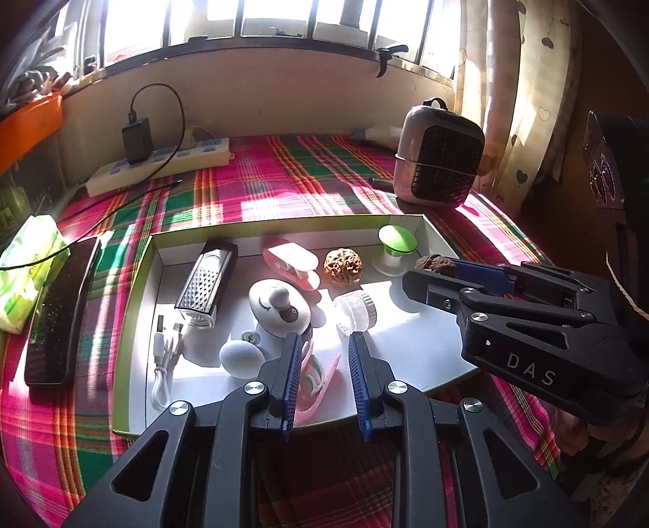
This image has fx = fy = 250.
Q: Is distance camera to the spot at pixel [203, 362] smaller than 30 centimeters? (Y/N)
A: Y
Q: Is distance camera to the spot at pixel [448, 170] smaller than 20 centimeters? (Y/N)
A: N
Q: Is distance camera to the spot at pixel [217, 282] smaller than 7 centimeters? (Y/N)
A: N
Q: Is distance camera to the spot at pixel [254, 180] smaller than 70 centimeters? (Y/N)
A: Y
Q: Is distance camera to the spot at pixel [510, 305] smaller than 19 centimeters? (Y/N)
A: Y
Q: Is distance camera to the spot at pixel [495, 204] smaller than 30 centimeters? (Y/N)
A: N
